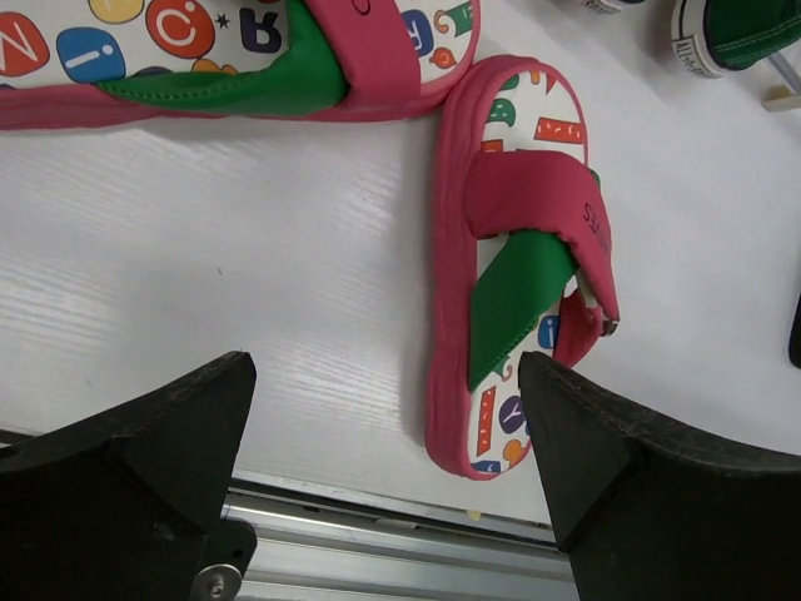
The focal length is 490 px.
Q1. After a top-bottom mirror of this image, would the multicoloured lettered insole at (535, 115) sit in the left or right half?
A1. right

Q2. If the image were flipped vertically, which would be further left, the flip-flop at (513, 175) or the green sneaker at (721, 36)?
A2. the flip-flop

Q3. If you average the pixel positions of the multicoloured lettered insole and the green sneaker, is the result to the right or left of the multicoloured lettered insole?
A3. right

